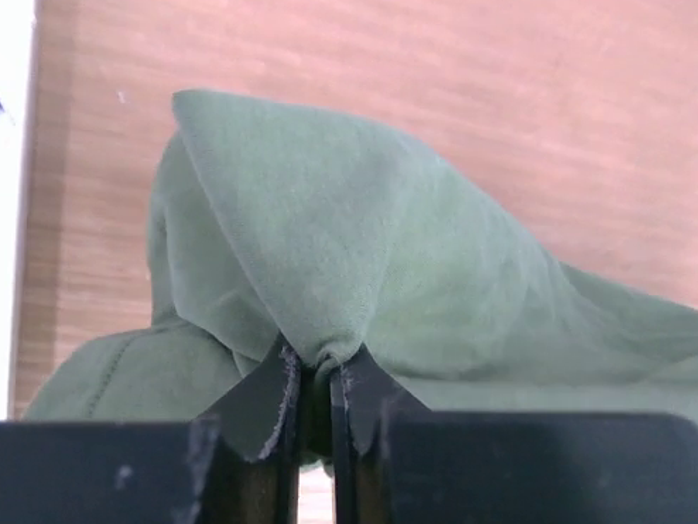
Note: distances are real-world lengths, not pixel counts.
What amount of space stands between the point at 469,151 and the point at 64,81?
0.283 m

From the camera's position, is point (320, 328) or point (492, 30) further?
point (492, 30)

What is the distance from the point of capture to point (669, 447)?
0.034m

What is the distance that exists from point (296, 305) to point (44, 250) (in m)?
0.263

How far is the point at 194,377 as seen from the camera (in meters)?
0.142

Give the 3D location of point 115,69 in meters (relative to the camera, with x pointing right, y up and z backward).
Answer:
(-0.145, 0.119, -0.339)

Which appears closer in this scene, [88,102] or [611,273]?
[88,102]

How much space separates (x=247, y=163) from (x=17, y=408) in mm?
271

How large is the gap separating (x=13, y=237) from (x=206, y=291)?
22.5cm

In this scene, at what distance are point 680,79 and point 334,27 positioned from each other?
33.2cm

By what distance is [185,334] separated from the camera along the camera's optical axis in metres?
0.145

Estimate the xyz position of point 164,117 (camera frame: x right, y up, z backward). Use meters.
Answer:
(-0.117, 0.092, -0.349)

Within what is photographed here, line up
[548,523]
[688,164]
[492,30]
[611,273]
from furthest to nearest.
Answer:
[688,164] > [611,273] > [492,30] > [548,523]

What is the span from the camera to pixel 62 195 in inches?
12.87

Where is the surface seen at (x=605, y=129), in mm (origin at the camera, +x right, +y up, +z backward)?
(218, 113, -475)

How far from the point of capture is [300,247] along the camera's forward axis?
0.130 meters

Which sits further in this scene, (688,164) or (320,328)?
(688,164)

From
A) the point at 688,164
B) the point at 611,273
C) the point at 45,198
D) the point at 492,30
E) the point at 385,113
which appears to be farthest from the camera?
the point at 688,164

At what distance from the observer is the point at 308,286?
0.126 metres

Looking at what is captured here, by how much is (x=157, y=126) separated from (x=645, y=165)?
406 mm

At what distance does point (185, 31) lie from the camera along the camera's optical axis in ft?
1.162

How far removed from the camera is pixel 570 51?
18.23 inches

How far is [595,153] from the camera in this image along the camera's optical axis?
1.545 ft
